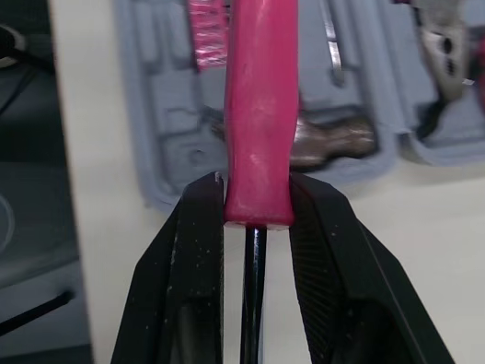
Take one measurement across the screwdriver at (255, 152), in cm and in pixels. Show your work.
Physical size ≈ 1.7 cm
Opposite edges: (227, 152), (290, 152)
Apparent size = 290 - 227 = 63 px
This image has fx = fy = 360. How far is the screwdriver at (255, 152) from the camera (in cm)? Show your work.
Depth = focal length * physical size / apparent size = 360 * 1.7 / 63 = 9.7 cm
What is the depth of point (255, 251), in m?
0.09
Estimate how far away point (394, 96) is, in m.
0.17
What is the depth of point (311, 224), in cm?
7.5
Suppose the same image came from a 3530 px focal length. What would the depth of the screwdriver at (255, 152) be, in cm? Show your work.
Depth = focal length * physical size / apparent size = 3530 * 1.7 / 63 = 95.3 cm
